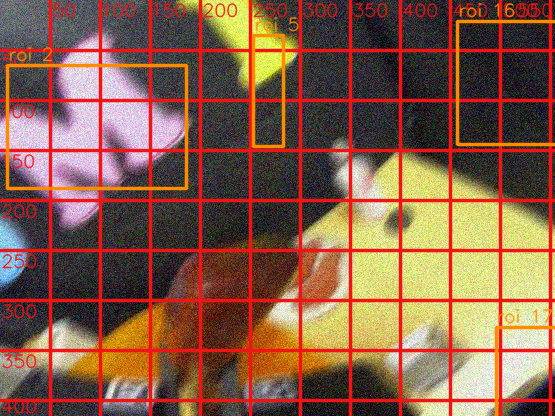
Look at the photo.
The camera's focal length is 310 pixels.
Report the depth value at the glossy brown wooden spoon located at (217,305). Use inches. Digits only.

2.8

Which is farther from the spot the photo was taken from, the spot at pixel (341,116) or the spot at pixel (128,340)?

spot at pixel (341,116)

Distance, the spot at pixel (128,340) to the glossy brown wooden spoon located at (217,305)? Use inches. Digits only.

2.1

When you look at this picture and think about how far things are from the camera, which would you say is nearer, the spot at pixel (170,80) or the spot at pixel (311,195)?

spot at pixel (170,80)

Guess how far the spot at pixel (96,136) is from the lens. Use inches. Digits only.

19.3

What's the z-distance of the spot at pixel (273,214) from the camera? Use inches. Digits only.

29.7

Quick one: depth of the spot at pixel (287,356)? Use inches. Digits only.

3.8

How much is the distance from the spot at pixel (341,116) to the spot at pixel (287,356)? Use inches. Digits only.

29.9

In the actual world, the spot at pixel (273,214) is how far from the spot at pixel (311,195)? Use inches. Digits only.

4.6

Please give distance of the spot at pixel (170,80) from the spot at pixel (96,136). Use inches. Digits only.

7.8

